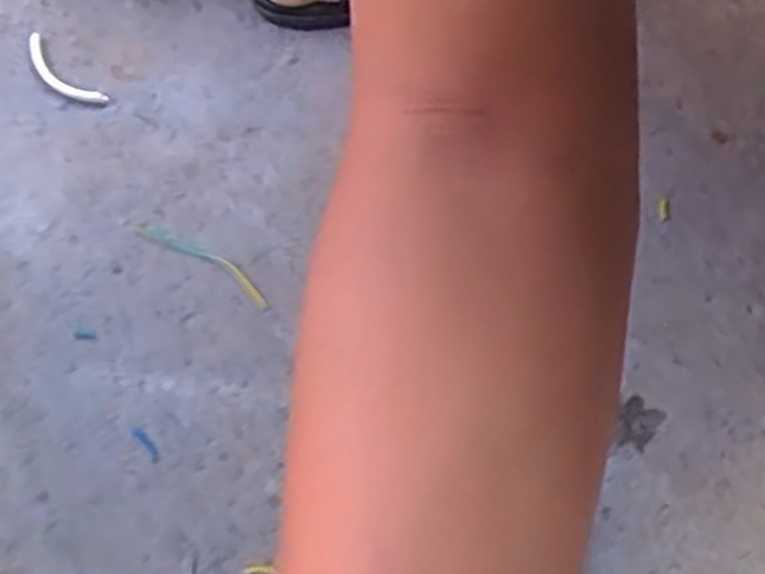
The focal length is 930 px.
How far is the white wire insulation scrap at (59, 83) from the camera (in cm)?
59.4
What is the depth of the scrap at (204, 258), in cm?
53.6
